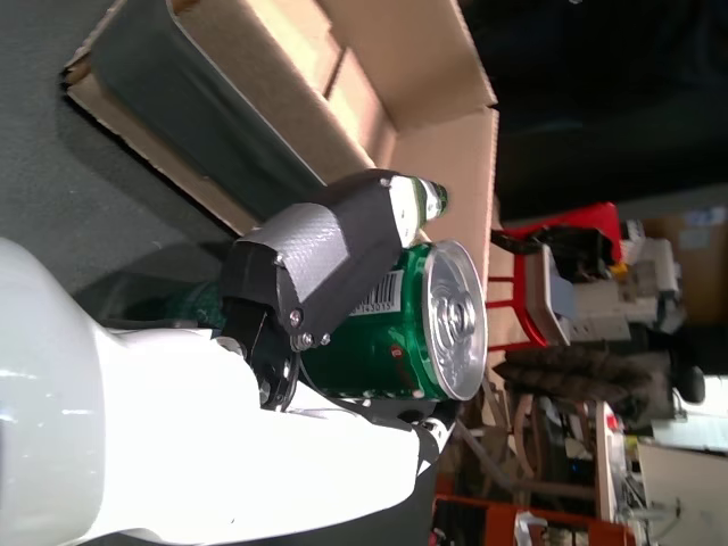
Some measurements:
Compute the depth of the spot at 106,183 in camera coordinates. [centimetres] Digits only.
18.0
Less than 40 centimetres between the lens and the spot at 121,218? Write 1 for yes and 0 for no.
1
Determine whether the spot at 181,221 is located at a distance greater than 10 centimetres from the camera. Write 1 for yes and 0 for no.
1
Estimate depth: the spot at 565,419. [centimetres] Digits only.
244.1
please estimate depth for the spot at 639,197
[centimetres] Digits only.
283.1
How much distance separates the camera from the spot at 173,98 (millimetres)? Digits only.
157
